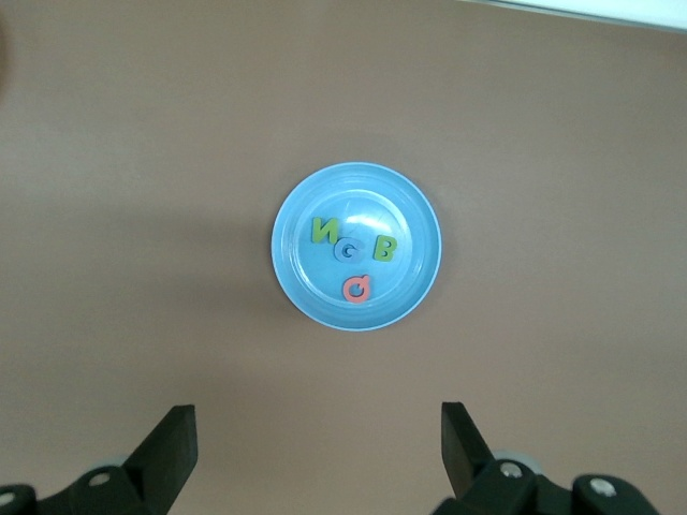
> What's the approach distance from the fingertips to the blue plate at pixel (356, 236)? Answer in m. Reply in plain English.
To be level with the blue plate, the gripper must still advance 0.346 m.
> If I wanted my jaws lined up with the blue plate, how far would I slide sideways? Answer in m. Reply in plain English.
Compared with the fingertips, the blue plate sits off to the side by 0.027 m to the right.
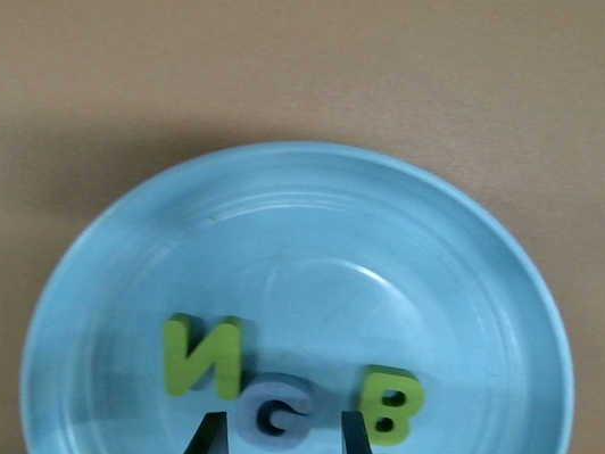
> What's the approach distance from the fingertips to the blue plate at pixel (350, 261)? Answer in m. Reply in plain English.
To be level with the blue plate, the gripper must still advance 0.006 m.
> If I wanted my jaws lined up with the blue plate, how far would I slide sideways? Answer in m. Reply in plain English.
Compared with the fingertips, the blue plate sits off to the side by 0.025 m to the right.
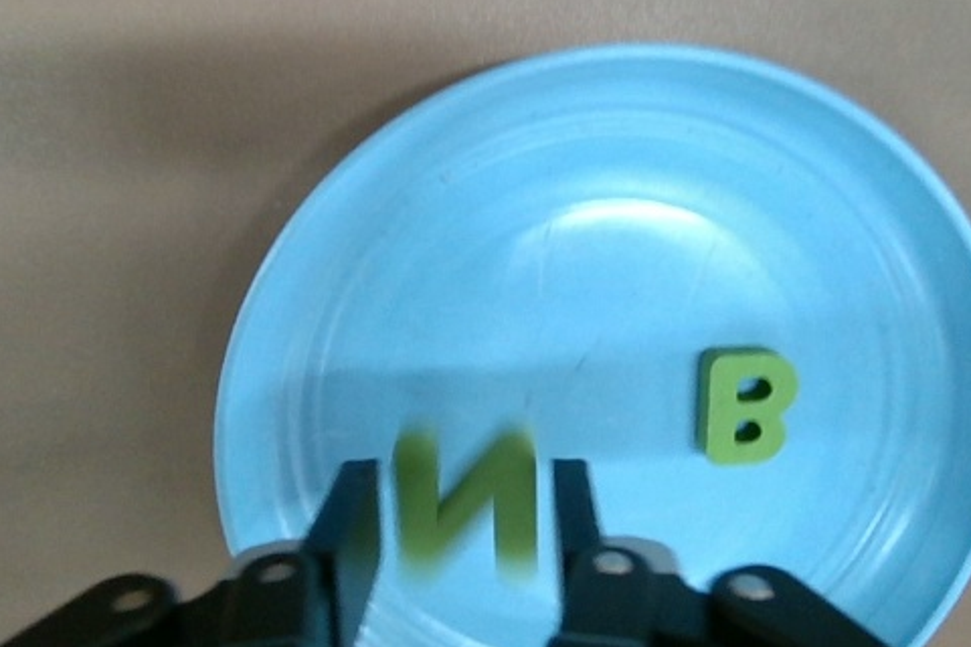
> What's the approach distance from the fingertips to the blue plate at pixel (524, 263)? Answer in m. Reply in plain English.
To be level with the blue plate, the gripper must still advance 0.039 m.
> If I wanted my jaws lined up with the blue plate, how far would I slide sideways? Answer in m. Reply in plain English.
Compared with the fingertips, the blue plate sits off to the side by 0.014 m to the right.
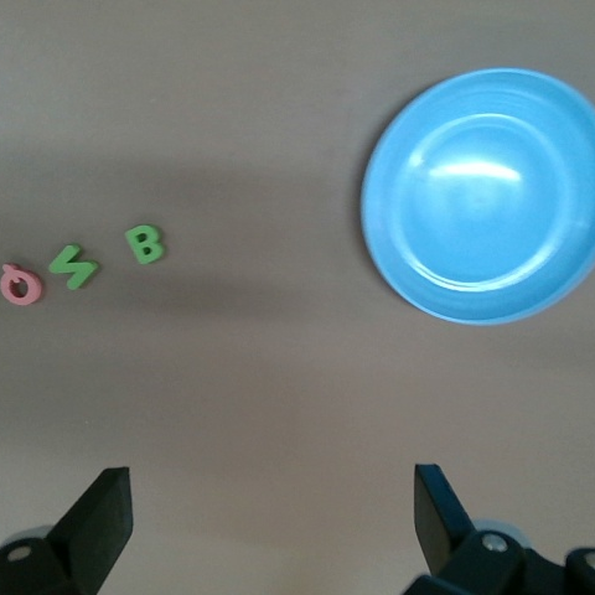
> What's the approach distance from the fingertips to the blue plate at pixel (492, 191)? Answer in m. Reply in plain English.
To be level with the blue plate, the gripper must still advance 0.239 m.
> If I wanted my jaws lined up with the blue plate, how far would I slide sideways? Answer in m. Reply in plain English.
Compared with the fingertips, the blue plate sits off to the side by 0.167 m to the right.
